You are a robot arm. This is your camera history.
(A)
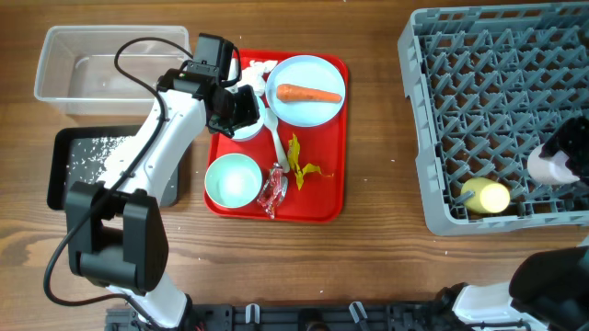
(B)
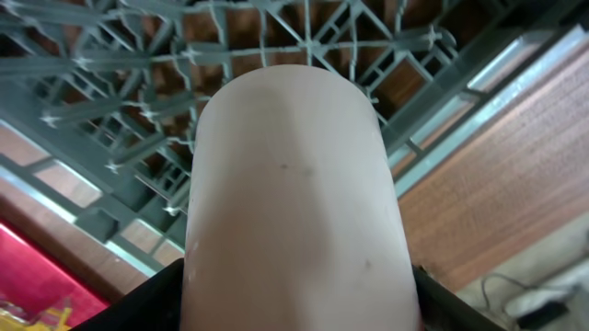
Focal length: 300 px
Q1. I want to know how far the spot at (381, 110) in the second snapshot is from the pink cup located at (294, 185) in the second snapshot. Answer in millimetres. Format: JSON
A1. {"value_mm": 231}

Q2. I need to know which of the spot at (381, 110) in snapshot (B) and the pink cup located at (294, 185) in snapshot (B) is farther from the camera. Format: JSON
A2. {"value": "spot at (381, 110) in snapshot (B)"}

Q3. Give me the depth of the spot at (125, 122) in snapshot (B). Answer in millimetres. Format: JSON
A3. {"value_mm": 285}

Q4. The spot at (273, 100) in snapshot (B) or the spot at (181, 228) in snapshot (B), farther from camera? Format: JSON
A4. {"value": "spot at (181, 228) in snapshot (B)"}

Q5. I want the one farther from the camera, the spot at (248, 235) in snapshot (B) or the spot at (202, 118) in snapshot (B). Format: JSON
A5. {"value": "spot at (202, 118) in snapshot (B)"}

